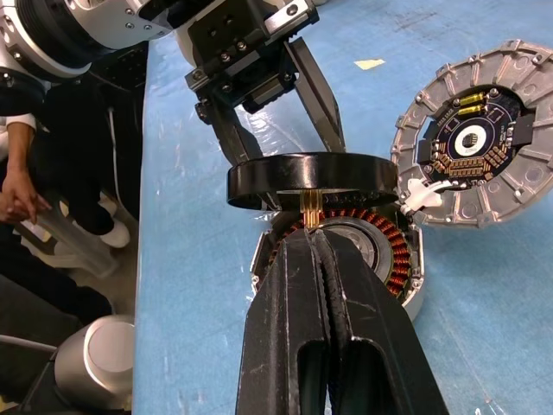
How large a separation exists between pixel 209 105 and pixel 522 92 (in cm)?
15.1

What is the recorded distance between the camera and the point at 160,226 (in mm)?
309

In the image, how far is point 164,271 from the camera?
10.56 inches

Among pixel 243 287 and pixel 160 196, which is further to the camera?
pixel 160 196

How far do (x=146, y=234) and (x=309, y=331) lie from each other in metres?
0.28

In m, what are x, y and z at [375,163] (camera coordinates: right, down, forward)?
(0.042, -0.017, 0.136)

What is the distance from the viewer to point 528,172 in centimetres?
14.0

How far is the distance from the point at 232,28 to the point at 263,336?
0.16m

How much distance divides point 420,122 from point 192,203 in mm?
202

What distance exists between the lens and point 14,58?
0.803 feet

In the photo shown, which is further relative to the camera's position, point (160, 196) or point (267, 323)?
point (160, 196)

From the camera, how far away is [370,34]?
435 mm

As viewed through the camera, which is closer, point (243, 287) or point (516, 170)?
point (516, 170)

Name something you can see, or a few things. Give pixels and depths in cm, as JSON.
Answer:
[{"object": "rotor", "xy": [311, 177], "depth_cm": 12.9}]

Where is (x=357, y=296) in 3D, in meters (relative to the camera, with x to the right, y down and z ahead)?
(0.017, 0.018, 0.067)

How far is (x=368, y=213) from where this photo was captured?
0.644 feet

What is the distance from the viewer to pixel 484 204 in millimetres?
151

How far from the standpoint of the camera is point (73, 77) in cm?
26.8
